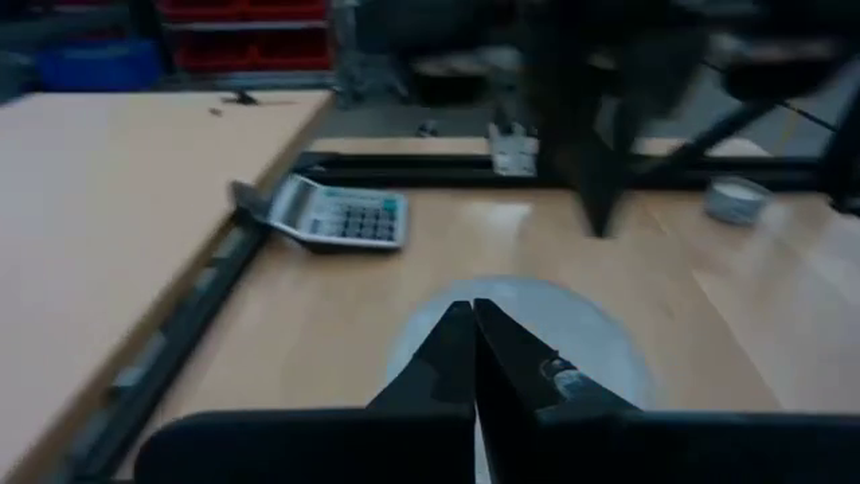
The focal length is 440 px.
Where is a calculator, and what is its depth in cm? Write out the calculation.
Pixel: (336, 217)
Opposite edges: (271, 206), (405, 231)
Span in pixels = √((405 − 271)² + (231 − 206)²) = 136 px
Actual span ≈ 15.1 cm
Distance from the camera = focal length × actual span ÷ span in pixels = 440 × 15.1 ÷ 136 = 48.9 cm
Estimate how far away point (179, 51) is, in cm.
311.8
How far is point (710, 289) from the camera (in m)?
0.430
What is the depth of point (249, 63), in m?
3.169
